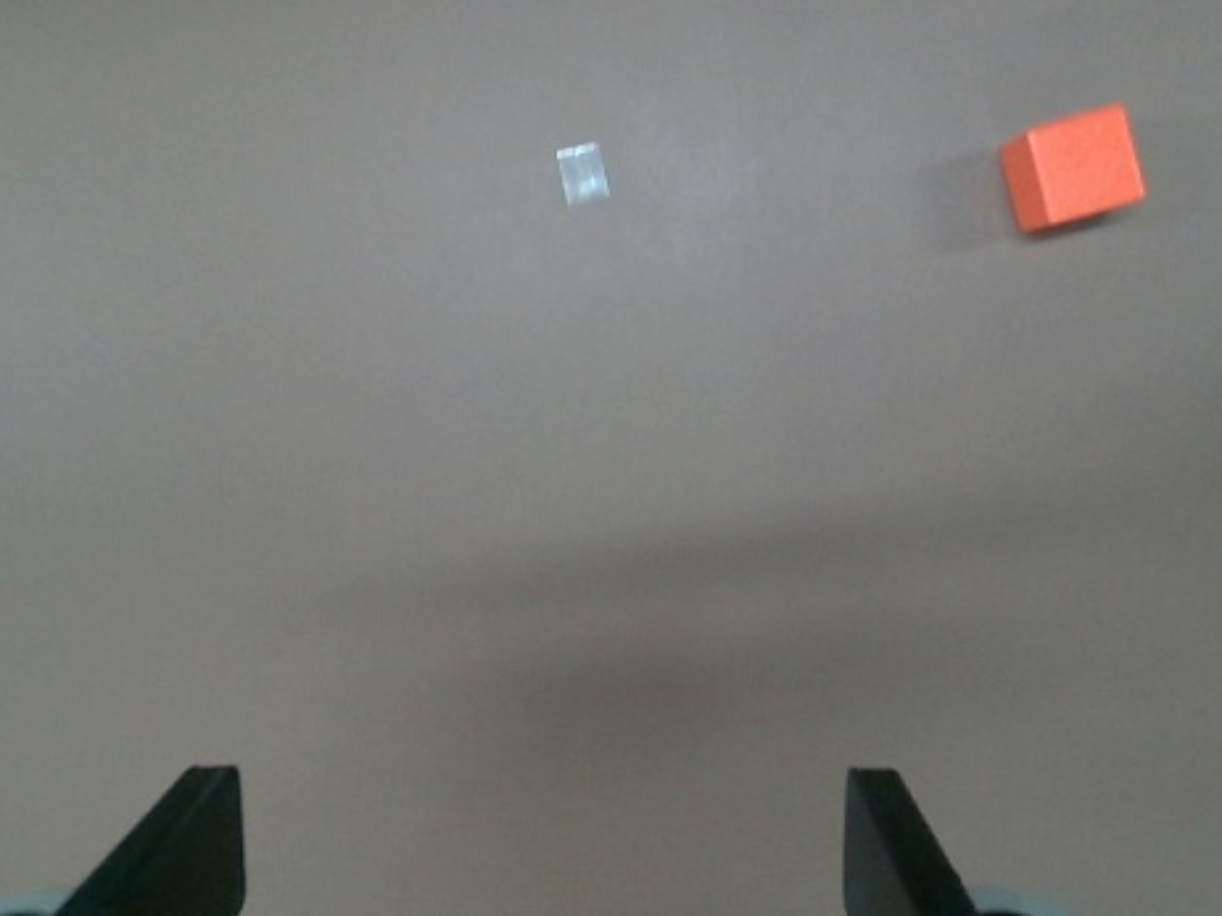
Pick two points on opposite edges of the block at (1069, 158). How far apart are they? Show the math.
Actual size: about 5.2 cm
Edges: (1059, 119), (1086, 218)
Size in pixels = sqrt((1086 - 1059)^2 + (218 - 119)^2) = 103 px
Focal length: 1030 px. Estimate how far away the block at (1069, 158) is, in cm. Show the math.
Distance = focal length * actual size / size in pixels = 1030 * 5.2 / 103 = 52.0 cm
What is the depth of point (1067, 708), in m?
0.576
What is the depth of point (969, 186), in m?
0.559
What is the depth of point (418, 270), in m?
0.582
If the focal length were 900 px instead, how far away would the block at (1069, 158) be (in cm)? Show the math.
Distance = focal length * actual size / size in pixels = 900 * 5.2 / 103 = 45.4 cm
